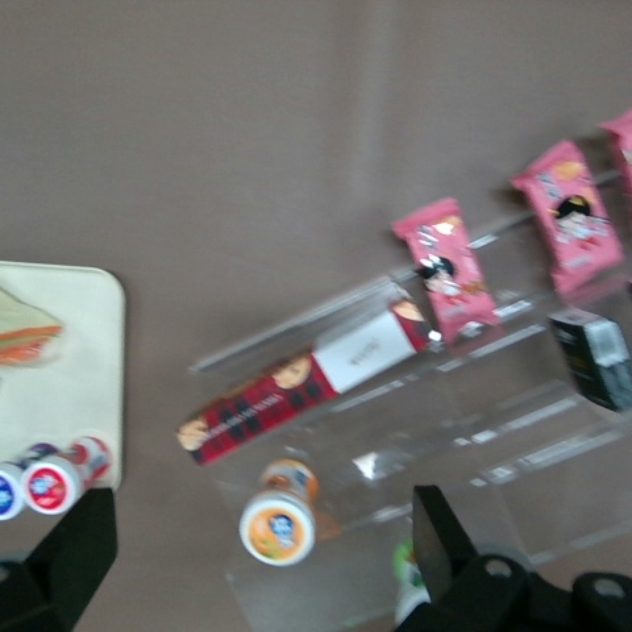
the orange-capped bottle at (281,526) above/below tool axis (wrist cam): down: 13.4 cm
tool tip to the orange-capped bottle at (281,526) along axis: 21.5 cm
